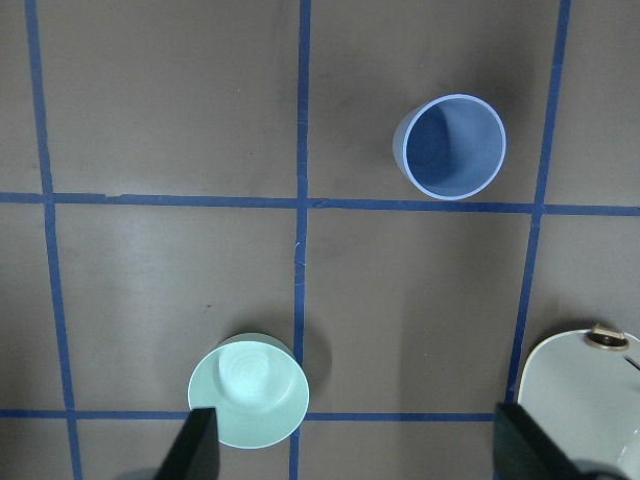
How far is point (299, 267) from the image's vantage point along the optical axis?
49.1cm

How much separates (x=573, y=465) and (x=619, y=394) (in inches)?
15.44

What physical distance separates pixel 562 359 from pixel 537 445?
452 mm

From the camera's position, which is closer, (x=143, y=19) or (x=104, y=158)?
(x=143, y=19)

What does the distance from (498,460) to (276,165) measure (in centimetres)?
36.2

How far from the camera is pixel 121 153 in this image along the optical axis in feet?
1.499

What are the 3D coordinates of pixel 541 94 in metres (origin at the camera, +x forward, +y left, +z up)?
(0.459, -0.208, 0.137)

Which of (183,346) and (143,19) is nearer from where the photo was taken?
(143,19)

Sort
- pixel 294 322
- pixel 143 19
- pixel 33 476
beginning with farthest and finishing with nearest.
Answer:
1. pixel 33 476
2. pixel 294 322
3. pixel 143 19

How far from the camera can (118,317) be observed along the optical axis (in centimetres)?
49.7

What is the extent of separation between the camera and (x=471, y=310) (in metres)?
0.510

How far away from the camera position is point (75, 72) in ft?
1.437

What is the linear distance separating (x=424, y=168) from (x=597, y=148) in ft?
0.561

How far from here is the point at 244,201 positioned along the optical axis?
1.550 ft

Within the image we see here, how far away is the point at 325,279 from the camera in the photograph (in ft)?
1.624

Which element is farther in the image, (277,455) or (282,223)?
(277,455)

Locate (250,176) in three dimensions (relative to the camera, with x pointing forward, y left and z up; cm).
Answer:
(46.7, 6.7, 6.1)

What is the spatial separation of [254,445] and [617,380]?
350mm

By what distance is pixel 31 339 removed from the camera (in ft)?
1.639

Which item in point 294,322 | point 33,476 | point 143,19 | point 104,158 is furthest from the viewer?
point 33,476

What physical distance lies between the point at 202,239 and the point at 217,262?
0.028 meters

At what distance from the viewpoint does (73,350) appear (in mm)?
504

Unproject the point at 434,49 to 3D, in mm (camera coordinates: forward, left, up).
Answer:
(445, -105, 174)
